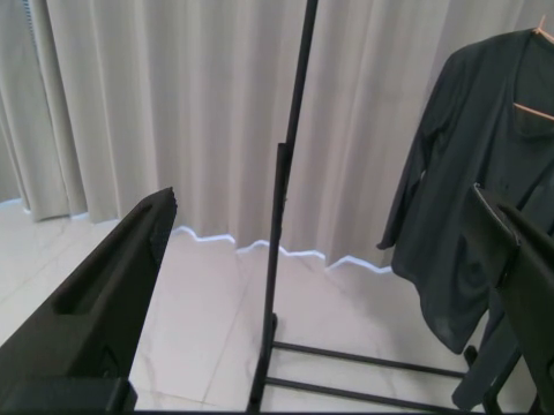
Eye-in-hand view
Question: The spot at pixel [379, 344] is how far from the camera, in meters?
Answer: 1.319 m

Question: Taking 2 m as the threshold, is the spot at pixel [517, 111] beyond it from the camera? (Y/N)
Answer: N

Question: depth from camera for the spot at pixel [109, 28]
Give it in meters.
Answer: 1.337 m

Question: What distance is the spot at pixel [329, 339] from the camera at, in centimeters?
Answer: 131.3 cm

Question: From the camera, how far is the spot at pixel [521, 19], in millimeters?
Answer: 1156 mm

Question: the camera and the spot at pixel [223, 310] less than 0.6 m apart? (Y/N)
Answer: N

